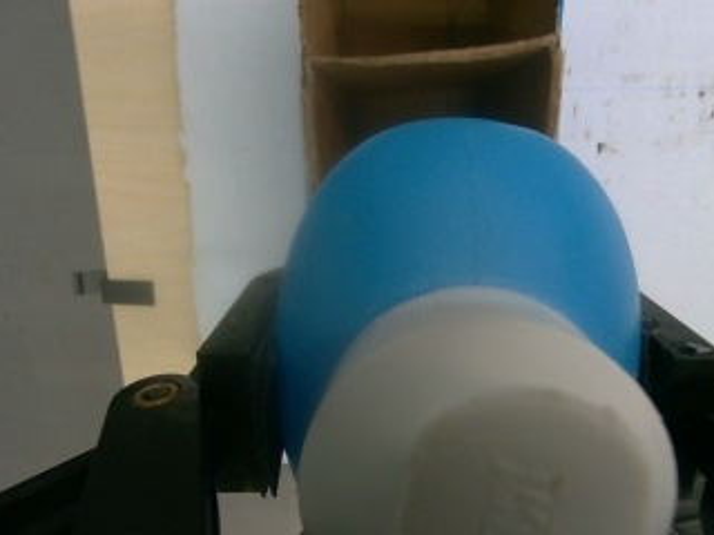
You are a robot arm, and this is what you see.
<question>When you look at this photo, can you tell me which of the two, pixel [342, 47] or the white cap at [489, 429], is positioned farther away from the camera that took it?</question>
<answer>That would be pixel [342, 47].</answer>
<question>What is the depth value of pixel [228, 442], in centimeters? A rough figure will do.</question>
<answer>I'd estimate 8 centimeters.</answer>
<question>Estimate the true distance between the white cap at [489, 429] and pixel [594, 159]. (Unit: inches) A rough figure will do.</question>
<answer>Just about 13 inches.</answer>
